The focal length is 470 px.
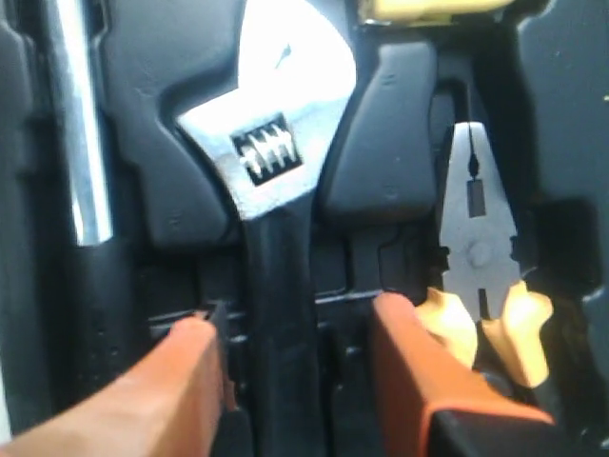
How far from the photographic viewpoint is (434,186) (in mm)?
121

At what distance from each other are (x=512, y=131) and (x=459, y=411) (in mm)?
80

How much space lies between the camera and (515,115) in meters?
0.123

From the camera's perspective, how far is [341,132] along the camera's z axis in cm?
11.7

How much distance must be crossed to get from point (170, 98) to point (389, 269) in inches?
2.87

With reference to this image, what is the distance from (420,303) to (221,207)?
0.062 m

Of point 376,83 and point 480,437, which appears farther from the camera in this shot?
point 376,83

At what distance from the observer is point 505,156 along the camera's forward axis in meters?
0.127

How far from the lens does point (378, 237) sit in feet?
0.425

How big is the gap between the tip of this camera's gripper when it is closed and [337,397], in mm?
20

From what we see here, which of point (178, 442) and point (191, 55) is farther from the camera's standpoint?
point (191, 55)

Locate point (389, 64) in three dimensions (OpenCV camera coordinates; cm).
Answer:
(2.1, -3.6, 11.7)

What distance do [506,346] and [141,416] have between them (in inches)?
4.03

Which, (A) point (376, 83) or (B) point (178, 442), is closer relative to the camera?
(B) point (178, 442)

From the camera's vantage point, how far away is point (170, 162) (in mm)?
113

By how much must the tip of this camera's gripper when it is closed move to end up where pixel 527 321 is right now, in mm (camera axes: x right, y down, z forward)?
(62, -1, 10)

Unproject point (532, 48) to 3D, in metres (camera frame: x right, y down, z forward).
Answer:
(0.057, -0.040, 0.118)

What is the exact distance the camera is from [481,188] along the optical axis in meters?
0.126

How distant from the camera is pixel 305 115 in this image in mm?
116

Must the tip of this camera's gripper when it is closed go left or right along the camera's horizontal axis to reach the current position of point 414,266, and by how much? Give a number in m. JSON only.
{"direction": "right", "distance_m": 0.032}

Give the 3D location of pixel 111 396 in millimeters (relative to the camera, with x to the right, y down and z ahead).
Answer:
(-30, 29, 75)

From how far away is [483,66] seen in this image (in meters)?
0.127

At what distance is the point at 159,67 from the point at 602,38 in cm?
11.2

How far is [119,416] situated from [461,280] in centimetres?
9.2
